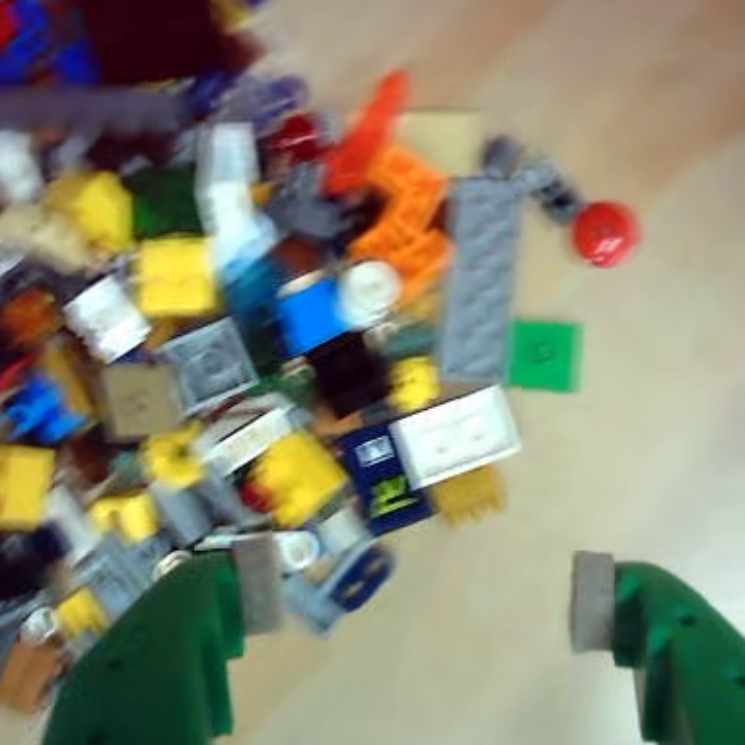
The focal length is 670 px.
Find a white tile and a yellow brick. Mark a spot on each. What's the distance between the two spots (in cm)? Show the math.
White tile: at (454, 440), depth ≈ 17.7 cm
Yellow brick: at (298, 473), depth ≈ 17.6 cm
Offset in the image plane ≈ 4.2 cm
Depth offset = 17.7 - 17.6 = 0.1 cm
Straight-line distance = sqrt(offset in the image plane^2 + depth offset^2) = sqrt(4.2^2 + 0.1^2) = 4.2 cm
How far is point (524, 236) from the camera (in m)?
0.188
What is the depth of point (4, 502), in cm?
17.4
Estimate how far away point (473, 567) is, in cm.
17.9
